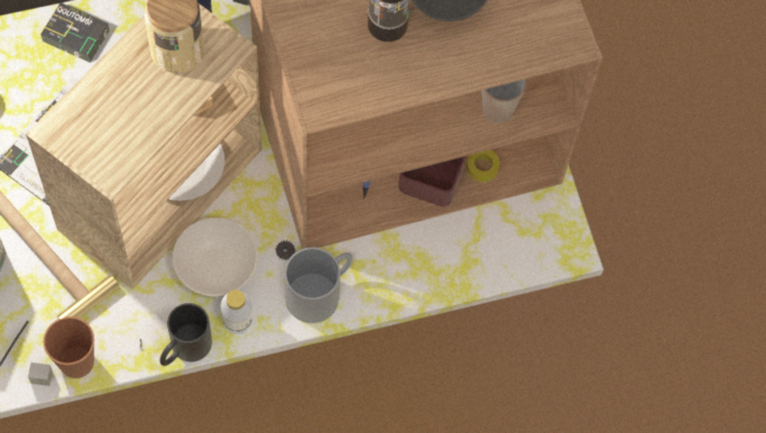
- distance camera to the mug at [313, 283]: 303 cm
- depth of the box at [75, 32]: 317 cm
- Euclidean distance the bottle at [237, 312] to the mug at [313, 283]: 17 cm
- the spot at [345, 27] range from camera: 270 cm
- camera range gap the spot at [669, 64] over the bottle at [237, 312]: 128 cm
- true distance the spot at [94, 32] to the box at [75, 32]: 3 cm
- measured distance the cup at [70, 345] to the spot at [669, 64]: 179 cm
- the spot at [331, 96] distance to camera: 265 cm
